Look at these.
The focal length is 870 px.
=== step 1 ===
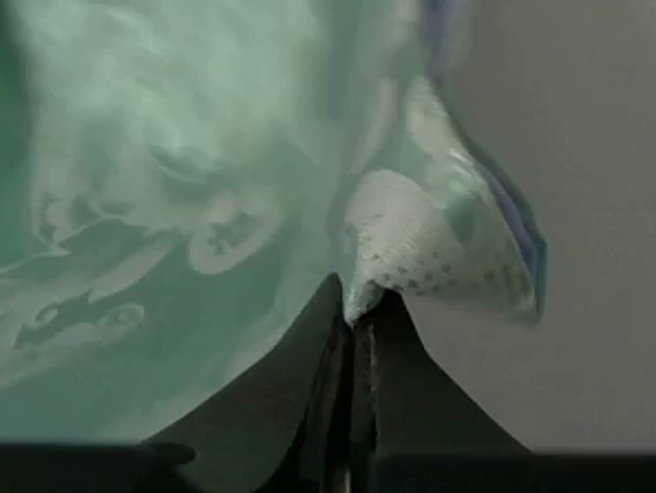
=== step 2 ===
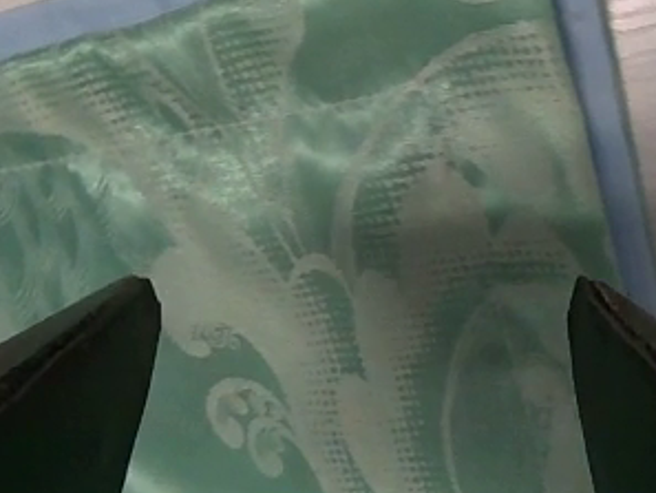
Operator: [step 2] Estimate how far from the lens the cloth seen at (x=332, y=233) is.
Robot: 19.7 cm.
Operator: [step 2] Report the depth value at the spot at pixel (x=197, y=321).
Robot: 22.2 cm.
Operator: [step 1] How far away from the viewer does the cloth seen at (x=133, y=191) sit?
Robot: 40.6 cm.
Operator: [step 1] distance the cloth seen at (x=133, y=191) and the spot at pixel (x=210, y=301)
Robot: 7.6 cm.
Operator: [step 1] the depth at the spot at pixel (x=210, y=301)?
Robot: 36.5 cm.
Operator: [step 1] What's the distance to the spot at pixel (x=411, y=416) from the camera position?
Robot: 8.8 cm.
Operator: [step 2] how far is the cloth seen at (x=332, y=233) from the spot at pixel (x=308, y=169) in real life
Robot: 1.5 cm.
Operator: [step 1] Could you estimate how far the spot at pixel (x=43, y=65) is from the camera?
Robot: 44.0 cm.
